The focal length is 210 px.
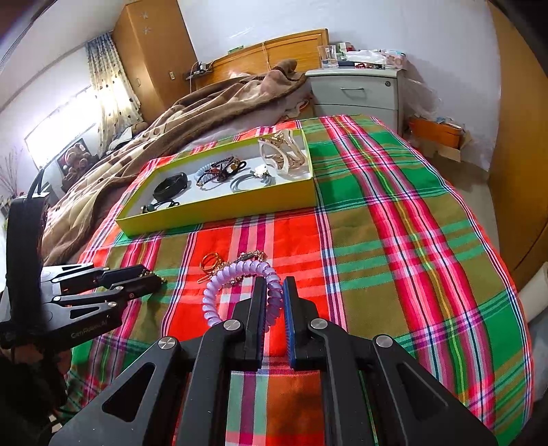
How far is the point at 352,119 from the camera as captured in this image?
36.2cm

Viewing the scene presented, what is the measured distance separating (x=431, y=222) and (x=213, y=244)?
21.4 cm

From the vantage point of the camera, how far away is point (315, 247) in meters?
0.17

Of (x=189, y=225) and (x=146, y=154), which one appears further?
(x=146, y=154)

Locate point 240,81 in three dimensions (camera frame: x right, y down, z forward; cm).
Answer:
(-19.2, -89.7, 103.6)

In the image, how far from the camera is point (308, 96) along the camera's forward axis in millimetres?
868

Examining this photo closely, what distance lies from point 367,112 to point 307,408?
92.9 centimetres

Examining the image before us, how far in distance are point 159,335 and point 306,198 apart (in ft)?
0.60

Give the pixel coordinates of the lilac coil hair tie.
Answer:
(236,285)

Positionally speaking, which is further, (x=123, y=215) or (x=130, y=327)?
(x=123, y=215)

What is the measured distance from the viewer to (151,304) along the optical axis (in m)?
0.17

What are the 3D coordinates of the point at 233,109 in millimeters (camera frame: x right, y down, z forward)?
(-138, -431, 657)

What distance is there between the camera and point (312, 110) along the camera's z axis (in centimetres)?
86.0

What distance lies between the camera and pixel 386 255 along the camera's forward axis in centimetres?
15.0

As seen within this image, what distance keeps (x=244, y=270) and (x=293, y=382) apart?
0.08 metres

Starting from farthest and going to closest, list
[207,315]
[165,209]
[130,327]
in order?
[165,209]
[130,327]
[207,315]

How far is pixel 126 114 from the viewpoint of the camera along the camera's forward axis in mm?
1802

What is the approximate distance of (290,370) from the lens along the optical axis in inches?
4.32
